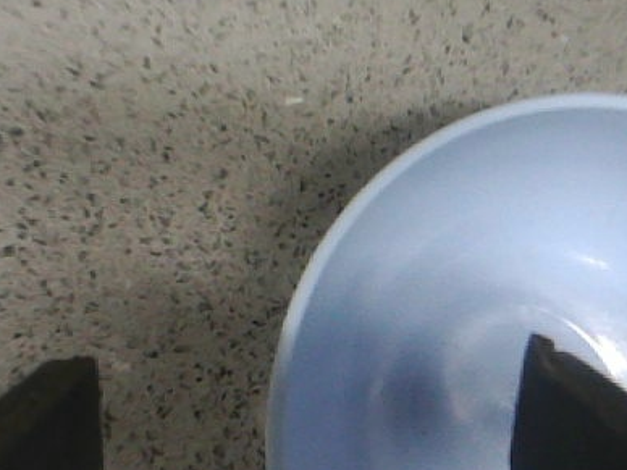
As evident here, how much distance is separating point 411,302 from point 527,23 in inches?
3.47

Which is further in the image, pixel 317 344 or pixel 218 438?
pixel 218 438

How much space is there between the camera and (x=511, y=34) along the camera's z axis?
0.726 feet

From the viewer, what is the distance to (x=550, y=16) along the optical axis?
223 millimetres

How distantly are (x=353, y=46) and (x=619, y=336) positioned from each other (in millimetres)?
104

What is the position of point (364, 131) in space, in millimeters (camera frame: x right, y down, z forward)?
(14, -28, 212)

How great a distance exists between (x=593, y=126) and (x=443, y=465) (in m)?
0.09

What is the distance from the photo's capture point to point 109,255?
0.650ft

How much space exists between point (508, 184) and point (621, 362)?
6.2 centimetres

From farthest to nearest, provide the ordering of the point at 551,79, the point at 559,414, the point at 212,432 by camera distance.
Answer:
the point at 551,79 → the point at 212,432 → the point at 559,414

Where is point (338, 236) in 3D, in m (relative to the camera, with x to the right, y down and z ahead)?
(0.005, 0.000, 0.149)

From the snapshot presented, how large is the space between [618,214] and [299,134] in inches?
3.21

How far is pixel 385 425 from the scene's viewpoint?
0.20m

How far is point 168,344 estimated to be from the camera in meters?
0.20

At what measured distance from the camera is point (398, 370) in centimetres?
19.9

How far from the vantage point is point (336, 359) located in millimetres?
177

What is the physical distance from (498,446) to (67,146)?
134 millimetres

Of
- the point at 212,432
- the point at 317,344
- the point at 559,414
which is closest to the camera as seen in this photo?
the point at 559,414

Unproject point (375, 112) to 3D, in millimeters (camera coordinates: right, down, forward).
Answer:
(17, -33, 213)

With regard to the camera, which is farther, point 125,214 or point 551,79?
point 551,79

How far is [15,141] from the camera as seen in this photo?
0.656 feet

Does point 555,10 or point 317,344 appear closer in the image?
point 317,344

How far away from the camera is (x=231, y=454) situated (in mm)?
195
